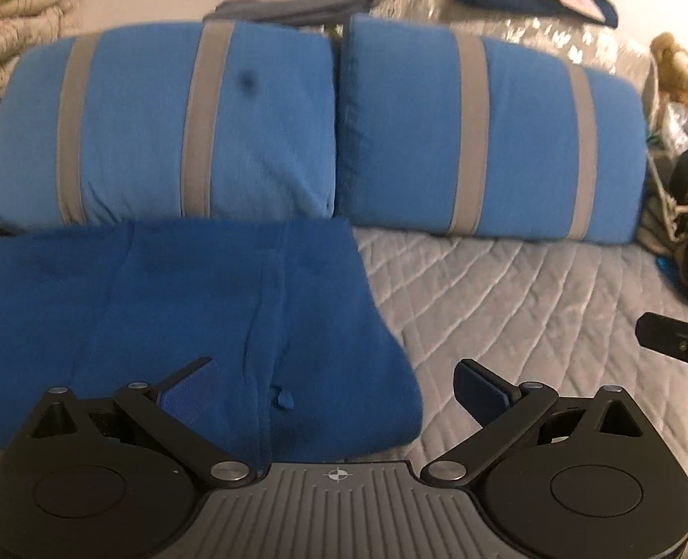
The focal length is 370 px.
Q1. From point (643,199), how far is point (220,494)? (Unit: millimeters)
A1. Looks like 787 mm.

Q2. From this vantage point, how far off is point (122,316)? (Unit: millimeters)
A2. Approximately 285 mm.

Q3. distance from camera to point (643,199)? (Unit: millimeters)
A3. It's about 517 mm away.

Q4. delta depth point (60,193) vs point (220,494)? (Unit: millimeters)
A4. 328 mm more distance.

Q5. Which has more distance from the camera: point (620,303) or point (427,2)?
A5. It's point (427,2).

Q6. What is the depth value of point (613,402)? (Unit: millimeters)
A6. I'd say 76 mm.

